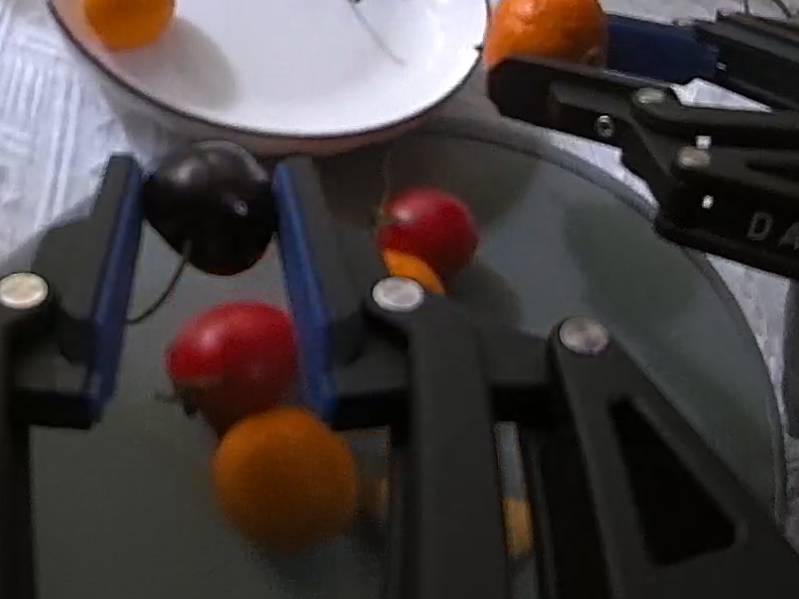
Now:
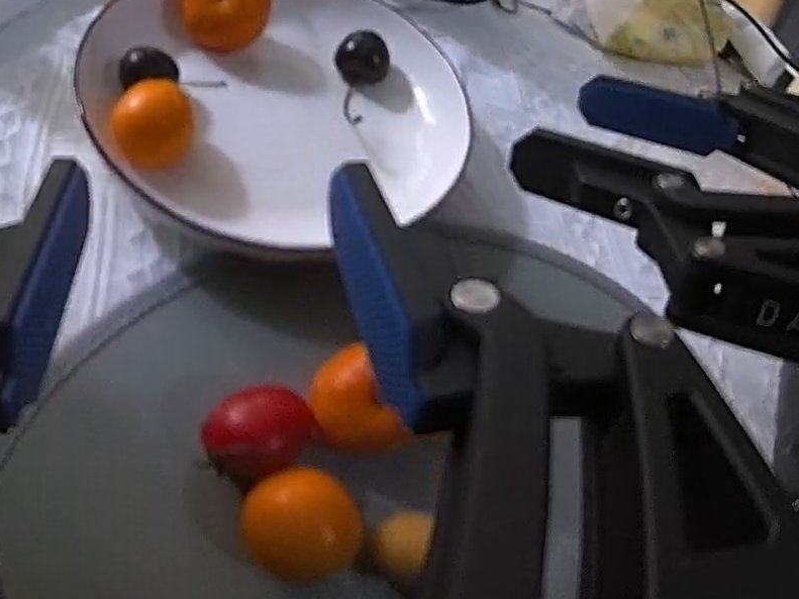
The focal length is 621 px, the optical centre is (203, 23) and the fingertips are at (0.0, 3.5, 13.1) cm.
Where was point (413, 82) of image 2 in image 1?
out of view
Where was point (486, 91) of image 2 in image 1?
out of view
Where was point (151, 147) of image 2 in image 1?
[125, 28]
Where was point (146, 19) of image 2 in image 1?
out of view
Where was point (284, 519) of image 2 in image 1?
[260, 473]
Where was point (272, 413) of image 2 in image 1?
[252, 337]
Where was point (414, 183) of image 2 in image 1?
[423, 71]
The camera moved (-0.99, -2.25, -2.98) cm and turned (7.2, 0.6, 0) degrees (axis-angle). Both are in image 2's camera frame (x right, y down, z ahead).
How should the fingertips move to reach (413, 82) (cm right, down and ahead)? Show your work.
Same point in image 1: out of view, so can't triangulate
Depth ≈ 30.0 cm
Right of the camera ≈ 10.6 cm
Down from the camera ≈ 3.0 cm
From the fingertips = (right, down, depth) - fingertips = (10.6, 3.0, 30.0) - (0.0, 3.5, 13.1) = (10.6, -0.5, 16.9) cm
Would closing now pinch that exact spot? no
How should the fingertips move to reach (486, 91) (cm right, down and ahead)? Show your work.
Same point in image 1: out of view, so can't triangulate
Depth ≈ 32.3 cm
Right of the camera ≈ 16.0 cm
Down from the camera ≈ 3.8 cm
From the fingertips = (right, down, depth) - fingertips = (16.0, 3.8, 32.3) - (0.0, 3.5, 13.1) = (16.0, 0.3, 19.2) cm
Would closing now pinch that exact spot? no
